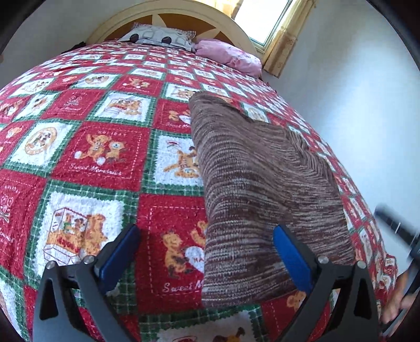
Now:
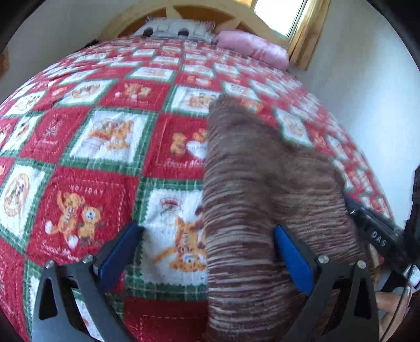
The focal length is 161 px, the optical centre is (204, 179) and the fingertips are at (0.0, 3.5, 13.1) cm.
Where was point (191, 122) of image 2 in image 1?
[181, 106]
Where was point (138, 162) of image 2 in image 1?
[149, 122]
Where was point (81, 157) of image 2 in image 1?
[105, 117]
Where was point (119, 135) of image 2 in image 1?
[132, 107]
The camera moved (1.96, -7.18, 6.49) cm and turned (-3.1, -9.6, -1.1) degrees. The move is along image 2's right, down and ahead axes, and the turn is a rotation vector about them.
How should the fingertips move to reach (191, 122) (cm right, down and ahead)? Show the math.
Same point in image 1: (181, 106)
Lens distortion: too large to triangulate
Estimated depth ≈ 18.5 cm
Right of the camera ≈ -1.6 cm
Down from the camera ≈ -6.8 cm
Offset = (right, down, depth) - fingertips = (-1.6, -6.8, 18.5) - (0.0, 3.5, 13.1) = (-1.6, -10.3, 5.4) cm
Between the fingers? no
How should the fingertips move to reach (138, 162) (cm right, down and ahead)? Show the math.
Same point in image 1: (149, 122)
Lens distortion: too large to triangulate
Estimated depth ≈ 13.4 cm
Right of the camera ≈ -5.9 cm
Down from the camera ≈ -1.5 cm
Offset = (right, down, depth) - fingertips = (-5.9, -1.5, 13.4) - (0.0, 3.5, 13.1) = (-5.9, -5.0, 0.3) cm
Between the fingers? no
